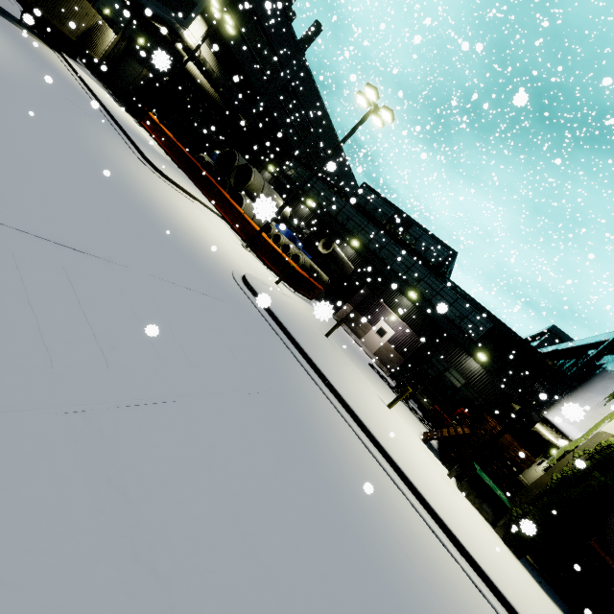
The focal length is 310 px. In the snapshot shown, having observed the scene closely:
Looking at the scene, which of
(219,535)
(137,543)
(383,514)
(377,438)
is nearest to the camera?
(137,543)

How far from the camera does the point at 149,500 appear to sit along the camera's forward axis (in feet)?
9.05

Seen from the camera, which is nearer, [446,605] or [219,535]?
[219,535]

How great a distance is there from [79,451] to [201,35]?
30885 millimetres

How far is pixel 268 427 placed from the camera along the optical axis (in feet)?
16.9

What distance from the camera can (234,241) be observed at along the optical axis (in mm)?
16156

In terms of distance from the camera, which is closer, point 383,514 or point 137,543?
point 137,543

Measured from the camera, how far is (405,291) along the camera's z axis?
883 inches

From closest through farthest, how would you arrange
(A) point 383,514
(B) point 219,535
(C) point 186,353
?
(B) point 219,535 → (C) point 186,353 → (A) point 383,514

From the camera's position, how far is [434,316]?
21.3 metres

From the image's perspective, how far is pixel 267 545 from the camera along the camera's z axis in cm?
335

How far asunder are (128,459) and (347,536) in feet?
11.2

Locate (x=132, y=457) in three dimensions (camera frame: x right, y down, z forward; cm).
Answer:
(-167, 144, 295)

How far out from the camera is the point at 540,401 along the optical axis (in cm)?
1069

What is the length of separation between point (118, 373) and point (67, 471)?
130 centimetres

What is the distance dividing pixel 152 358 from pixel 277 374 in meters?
3.41

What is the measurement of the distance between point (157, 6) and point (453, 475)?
38.3 metres

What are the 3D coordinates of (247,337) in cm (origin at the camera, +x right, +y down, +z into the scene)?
(-147, 74, 752)

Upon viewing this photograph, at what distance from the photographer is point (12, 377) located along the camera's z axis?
2670 millimetres

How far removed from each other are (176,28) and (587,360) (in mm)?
30665

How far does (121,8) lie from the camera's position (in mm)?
27578

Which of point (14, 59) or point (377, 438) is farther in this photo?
point (14, 59)

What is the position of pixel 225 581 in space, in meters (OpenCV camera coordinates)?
(-0.72, 2.43, 2.71)
